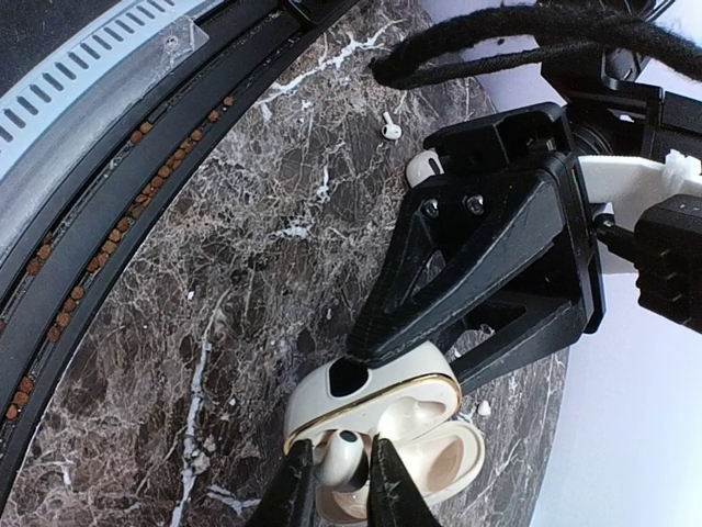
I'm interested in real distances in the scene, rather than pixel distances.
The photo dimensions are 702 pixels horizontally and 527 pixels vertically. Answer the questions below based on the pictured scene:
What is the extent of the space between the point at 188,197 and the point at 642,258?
0.229 m

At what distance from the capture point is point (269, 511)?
6.1 centimetres

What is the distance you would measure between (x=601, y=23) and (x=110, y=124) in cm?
23.4

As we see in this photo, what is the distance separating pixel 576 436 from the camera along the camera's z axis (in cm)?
56.1

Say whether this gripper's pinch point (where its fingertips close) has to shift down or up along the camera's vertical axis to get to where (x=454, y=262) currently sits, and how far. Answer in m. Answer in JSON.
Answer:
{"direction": "up", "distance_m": 0.052}

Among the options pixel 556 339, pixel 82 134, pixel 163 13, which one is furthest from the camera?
pixel 163 13

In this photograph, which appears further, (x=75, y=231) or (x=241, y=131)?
(x=241, y=131)

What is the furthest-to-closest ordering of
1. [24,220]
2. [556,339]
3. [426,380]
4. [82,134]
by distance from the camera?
[82,134], [24,220], [556,339], [426,380]

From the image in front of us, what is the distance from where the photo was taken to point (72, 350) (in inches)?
6.37

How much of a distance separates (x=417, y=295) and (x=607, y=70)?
16.7 cm

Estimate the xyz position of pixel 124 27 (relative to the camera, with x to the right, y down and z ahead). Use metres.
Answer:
(-0.146, -0.159, 0.190)

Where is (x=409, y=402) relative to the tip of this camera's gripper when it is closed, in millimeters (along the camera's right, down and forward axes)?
(18, -15, 2)

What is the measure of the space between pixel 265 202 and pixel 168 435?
164 millimetres

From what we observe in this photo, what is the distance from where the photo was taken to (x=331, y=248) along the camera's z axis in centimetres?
28.6

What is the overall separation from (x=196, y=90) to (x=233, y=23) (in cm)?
7.5

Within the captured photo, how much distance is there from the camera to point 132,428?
0.175m

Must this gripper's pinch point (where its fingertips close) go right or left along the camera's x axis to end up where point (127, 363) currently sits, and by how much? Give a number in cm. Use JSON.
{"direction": "left", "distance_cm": 11.8}

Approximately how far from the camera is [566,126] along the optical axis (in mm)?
110

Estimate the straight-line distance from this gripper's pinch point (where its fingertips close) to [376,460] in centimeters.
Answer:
1.8

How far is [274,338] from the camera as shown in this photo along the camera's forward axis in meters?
0.244

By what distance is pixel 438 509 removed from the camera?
0.332 meters

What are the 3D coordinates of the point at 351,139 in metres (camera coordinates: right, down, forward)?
(0.009, -0.108, 0.316)

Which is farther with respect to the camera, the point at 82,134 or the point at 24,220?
the point at 82,134

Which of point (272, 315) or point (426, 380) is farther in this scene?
point (272, 315)

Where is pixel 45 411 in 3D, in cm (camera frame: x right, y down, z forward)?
(-15.6, 7.7, 14.5)

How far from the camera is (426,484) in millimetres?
92

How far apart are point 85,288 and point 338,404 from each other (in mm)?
162
